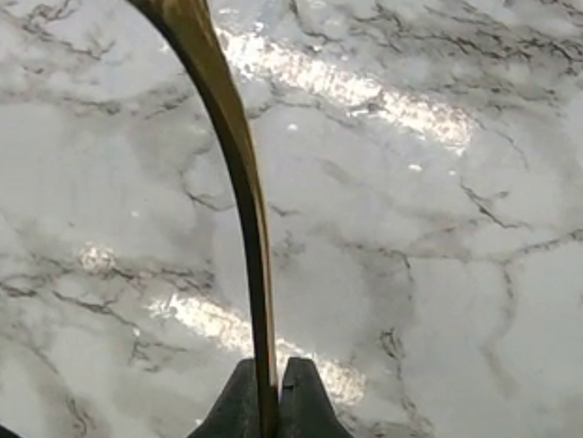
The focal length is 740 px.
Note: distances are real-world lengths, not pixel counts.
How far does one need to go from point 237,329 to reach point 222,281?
2.3cm

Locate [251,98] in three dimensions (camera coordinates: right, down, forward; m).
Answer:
(-0.018, -0.054, 0.339)

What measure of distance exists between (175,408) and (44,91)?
169mm

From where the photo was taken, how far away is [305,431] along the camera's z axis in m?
0.10

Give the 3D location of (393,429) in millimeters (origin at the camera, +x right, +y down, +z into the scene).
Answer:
(44, 91, 313)

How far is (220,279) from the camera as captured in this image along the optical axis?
1.116ft

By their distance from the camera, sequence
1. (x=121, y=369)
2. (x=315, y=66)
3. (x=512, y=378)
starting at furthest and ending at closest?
(x=121, y=369) → (x=315, y=66) → (x=512, y=378)

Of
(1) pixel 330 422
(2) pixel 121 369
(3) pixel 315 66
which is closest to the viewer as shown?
(1) pixel 330 422

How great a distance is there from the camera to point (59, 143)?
368 millimetres

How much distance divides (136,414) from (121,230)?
0.09 m

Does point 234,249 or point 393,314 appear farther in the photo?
point 234,249

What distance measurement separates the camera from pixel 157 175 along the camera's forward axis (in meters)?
0.35

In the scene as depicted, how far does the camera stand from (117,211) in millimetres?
357

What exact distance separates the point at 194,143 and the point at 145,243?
52 mm

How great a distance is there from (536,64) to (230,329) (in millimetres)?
174

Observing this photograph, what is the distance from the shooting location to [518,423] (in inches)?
11.72

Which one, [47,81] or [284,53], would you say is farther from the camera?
[47,81]

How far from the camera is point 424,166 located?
1.031ft

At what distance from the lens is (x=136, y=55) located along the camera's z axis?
357mm

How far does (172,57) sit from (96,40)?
0.04 meters

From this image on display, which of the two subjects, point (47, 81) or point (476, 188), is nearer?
point (476, 188)

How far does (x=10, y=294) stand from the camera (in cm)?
37.5

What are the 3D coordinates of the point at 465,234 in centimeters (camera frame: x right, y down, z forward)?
(7.3, 0.7, 30.8)
